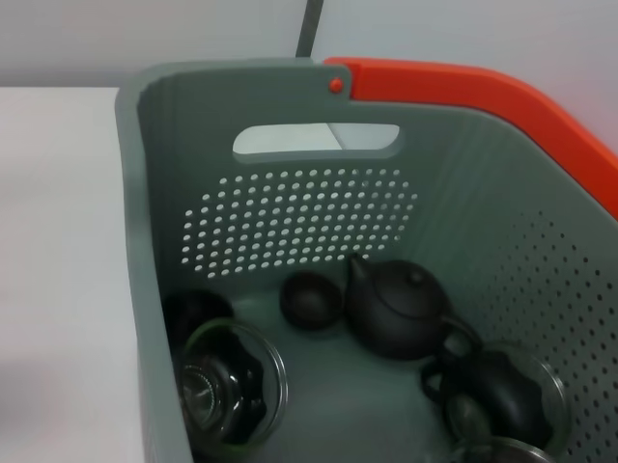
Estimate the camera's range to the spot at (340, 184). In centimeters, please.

39.5

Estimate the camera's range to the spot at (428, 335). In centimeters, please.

40.6

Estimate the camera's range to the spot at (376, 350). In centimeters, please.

41.2

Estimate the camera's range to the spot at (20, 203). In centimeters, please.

46.2

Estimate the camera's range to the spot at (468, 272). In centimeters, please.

42.8

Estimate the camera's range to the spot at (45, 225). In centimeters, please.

45.2

